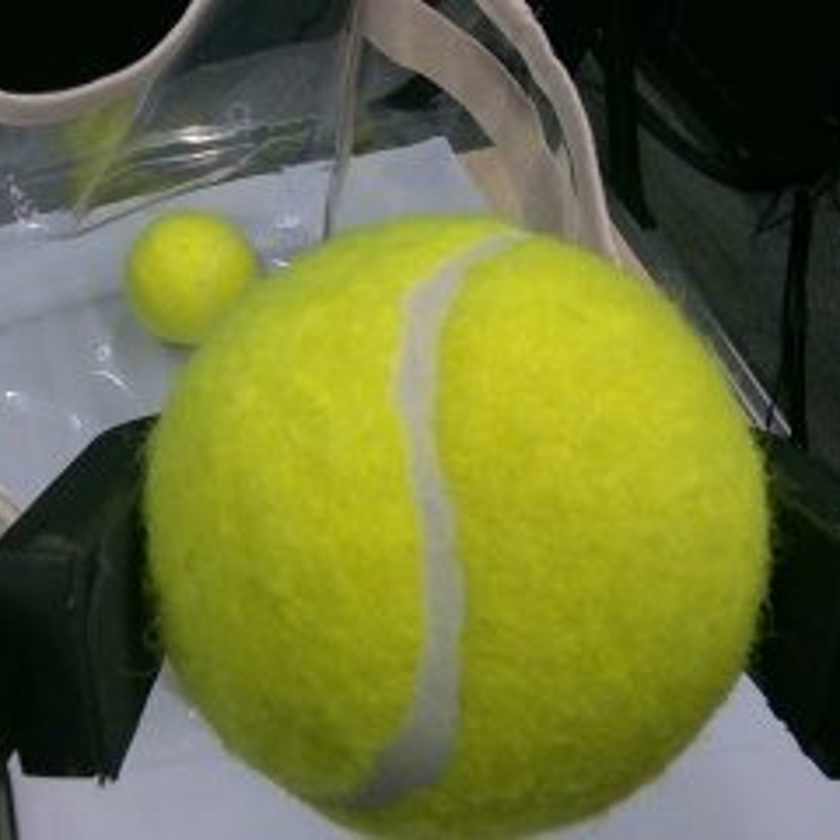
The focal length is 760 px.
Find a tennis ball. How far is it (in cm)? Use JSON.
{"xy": [194, 260], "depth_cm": 36.0}
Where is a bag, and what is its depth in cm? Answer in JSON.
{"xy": [306, 117], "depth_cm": 39.0}
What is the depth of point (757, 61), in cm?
146.5
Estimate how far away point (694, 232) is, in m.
1.479
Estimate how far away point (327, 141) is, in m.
0.392
